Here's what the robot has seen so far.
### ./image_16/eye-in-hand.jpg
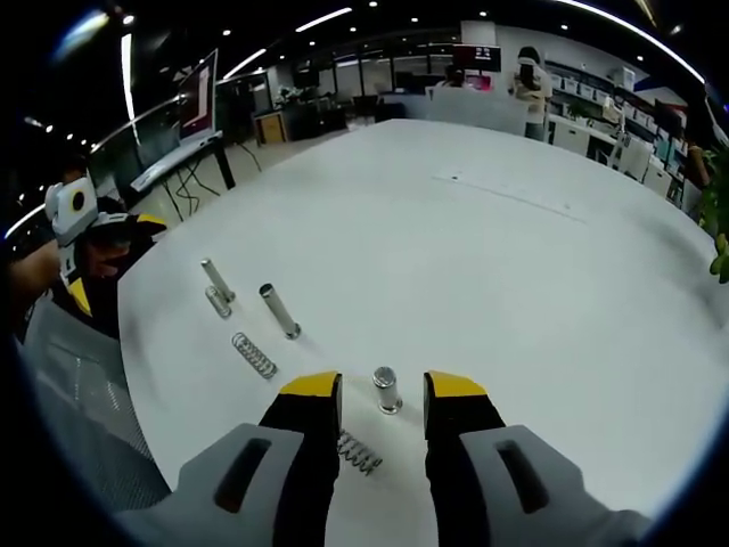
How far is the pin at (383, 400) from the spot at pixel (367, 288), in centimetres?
roughly 11.9 cm
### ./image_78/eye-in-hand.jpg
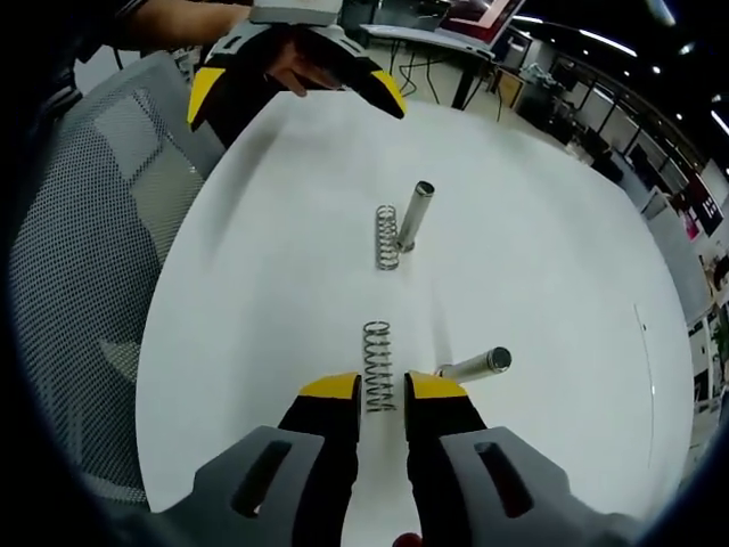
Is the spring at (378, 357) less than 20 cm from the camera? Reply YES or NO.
YES
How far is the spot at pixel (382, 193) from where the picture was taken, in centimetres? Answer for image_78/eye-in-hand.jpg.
roughly 21.2 cm
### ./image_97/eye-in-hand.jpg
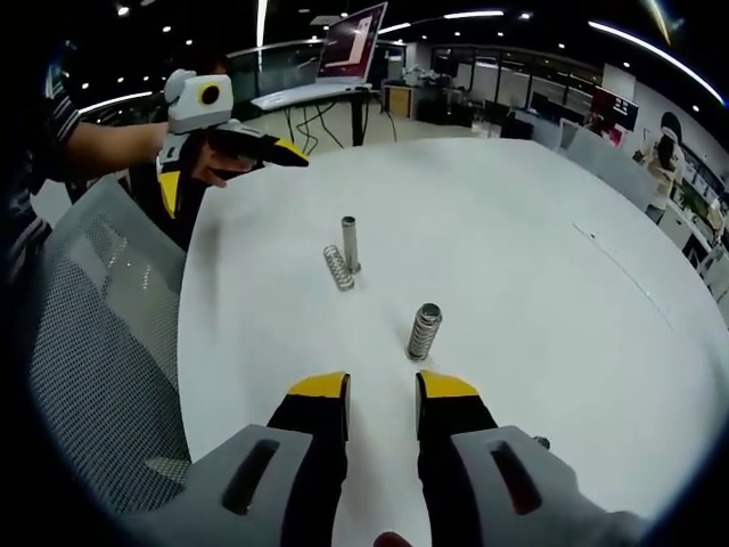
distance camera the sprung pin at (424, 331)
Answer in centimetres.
roughly 14.0 cm
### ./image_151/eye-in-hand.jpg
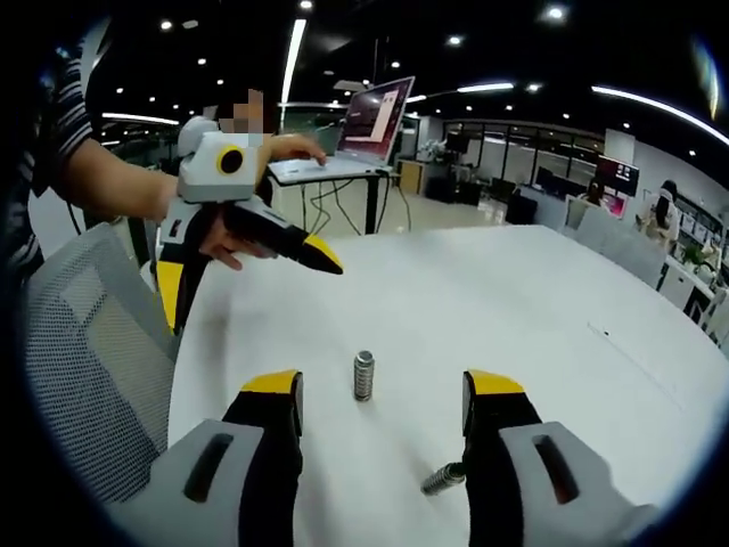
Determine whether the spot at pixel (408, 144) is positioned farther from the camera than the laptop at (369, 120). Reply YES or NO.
YES
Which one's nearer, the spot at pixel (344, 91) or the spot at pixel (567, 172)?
the spot at pixel (567, 172)
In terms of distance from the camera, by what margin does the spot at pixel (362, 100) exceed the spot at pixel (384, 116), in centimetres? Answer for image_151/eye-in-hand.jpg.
roughly 10.6 cm
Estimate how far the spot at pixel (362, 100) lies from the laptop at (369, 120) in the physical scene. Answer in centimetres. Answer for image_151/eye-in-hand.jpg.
roughly 12.8 cm
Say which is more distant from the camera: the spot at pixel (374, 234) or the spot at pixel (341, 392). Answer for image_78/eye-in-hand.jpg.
the spot at pixel (374, 234)
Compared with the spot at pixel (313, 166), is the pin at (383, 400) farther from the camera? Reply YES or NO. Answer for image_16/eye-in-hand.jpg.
NO
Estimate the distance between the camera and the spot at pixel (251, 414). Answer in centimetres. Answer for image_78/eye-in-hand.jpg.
roughly 10.4 cm
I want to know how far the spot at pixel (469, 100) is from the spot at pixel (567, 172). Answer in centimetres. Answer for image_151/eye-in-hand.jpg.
roughly 289.0 cm
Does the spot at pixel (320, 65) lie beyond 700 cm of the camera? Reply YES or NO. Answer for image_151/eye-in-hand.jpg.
NO
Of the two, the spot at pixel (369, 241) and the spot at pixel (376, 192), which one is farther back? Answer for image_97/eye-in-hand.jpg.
the spot at pixel (376, 192)
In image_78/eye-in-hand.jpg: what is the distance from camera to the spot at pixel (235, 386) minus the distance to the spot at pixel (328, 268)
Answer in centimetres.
roughly -5.1 cm
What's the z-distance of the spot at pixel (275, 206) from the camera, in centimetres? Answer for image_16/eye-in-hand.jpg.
roughly 39.5 cm
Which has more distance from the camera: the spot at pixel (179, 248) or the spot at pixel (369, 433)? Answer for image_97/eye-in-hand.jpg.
the spot at pixel (179, 248)
